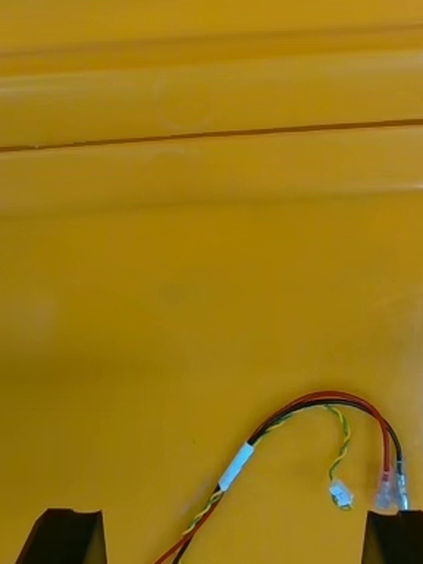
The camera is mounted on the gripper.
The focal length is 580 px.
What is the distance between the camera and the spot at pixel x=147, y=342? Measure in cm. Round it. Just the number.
22
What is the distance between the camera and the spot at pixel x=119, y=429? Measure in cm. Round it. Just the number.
23
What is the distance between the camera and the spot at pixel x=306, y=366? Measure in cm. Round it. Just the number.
22
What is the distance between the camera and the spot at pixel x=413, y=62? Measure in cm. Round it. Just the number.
12
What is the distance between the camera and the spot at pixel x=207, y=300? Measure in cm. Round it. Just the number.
21
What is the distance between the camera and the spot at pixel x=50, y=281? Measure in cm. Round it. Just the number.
21
